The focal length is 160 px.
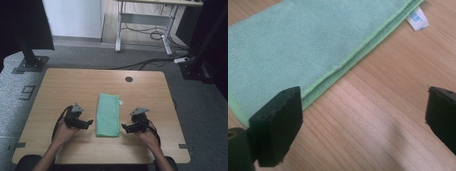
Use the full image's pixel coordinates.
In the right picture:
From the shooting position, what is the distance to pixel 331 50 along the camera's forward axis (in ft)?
0.516

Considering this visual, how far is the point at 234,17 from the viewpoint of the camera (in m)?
0.194

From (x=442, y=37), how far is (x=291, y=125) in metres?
0.182

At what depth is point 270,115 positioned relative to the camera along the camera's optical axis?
0.065m

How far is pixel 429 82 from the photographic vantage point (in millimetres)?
145

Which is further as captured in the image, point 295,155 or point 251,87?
point 251,87

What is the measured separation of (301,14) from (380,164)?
0.175 meters

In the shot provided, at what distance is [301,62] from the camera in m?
0.157

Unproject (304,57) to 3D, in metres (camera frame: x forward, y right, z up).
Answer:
(0.159, -0.038, 0.029)

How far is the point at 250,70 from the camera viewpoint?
156 millimetres

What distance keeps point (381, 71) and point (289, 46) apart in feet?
0.329

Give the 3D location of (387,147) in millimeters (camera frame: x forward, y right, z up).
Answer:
(122, 36, -49)

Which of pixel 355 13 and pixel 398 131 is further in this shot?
pixel 355 13

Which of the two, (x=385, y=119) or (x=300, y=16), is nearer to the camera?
(x=385, y=119)

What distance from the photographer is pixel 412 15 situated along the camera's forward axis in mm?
179

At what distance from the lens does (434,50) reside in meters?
0.161

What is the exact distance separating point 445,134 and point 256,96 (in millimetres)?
148
